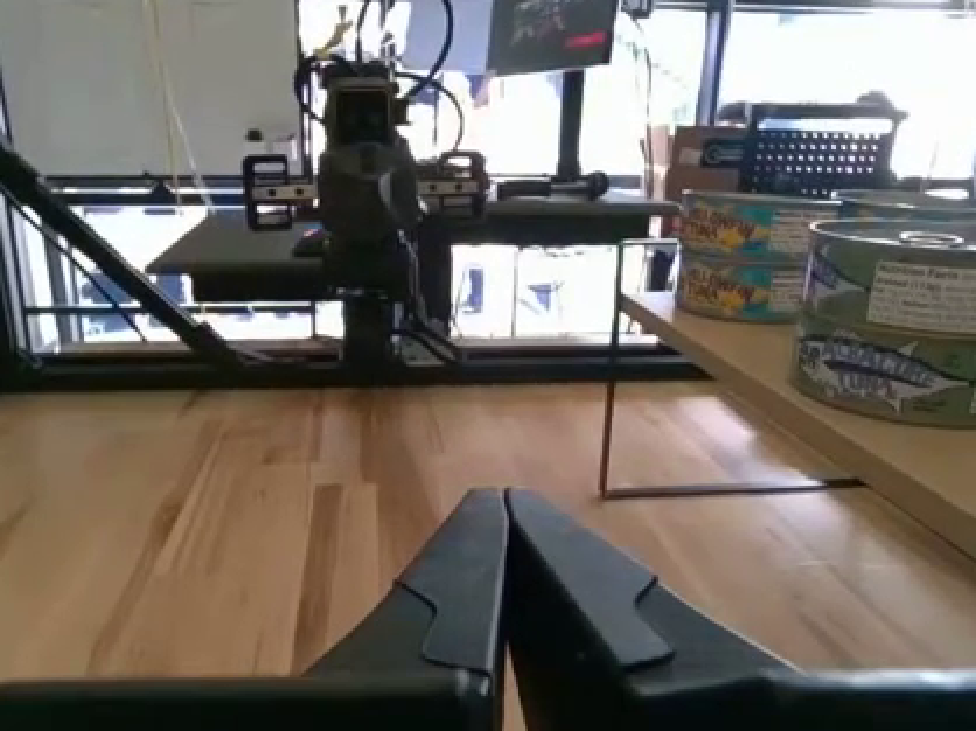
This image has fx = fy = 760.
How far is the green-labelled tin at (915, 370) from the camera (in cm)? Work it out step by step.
Physical size: about 3.2 cm
Edge pixels: (910, 421), (919, 335)
Size in the image = sqrt((919 - 910)^2 + (421 - 335)^2) = 86 px
Depth = focal length * physical size / size in the image = 760 * 3.2 / 86 = 28.3 cm
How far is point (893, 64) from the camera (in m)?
3.256
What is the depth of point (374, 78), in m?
0.590
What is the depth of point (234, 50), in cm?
297.5
